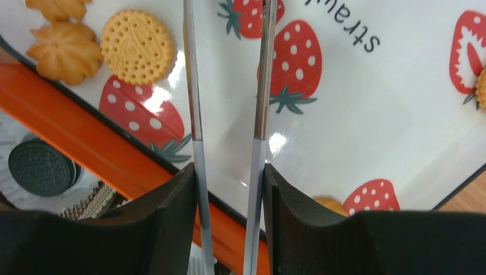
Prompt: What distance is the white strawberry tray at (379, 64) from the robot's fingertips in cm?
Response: 12.9 cm

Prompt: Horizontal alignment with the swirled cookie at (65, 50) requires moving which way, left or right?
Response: left

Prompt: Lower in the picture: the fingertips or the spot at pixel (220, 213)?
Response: the spot at pixel (220, 213)

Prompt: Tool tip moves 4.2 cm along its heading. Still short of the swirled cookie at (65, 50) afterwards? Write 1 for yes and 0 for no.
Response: 1

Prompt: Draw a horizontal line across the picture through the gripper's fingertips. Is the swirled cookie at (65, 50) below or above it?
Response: above

